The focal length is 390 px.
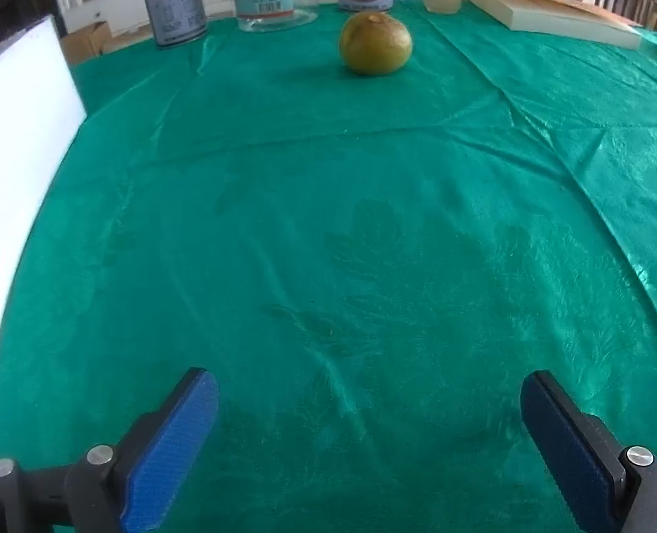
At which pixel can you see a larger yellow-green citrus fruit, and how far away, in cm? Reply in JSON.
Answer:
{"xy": [375, 42], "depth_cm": 22.9}

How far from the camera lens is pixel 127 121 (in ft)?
0.83

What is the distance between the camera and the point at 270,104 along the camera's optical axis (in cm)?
23.9

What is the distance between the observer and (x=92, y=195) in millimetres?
202

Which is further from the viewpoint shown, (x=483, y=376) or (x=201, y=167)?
(x=201, y=167)

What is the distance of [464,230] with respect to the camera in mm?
160

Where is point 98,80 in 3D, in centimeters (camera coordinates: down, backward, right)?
(-19.3, -32.8, -24.8)

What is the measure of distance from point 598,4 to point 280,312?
2.51m

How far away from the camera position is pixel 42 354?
139mm

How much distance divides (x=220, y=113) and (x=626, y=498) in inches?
10.76

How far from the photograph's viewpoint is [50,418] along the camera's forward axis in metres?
0.12

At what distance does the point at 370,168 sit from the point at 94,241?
0.15 meters

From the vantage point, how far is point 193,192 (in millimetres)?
191

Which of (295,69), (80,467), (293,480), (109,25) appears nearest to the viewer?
(80,467)

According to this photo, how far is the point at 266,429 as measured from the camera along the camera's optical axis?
11.7 centimetres

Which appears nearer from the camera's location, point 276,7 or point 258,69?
point 258,69

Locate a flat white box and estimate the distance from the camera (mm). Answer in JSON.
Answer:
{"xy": [552, 17], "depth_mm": 316}

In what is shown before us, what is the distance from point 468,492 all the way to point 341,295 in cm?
8.3

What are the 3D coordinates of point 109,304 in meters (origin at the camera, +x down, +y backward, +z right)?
(0.017, -0.152, -0.096)
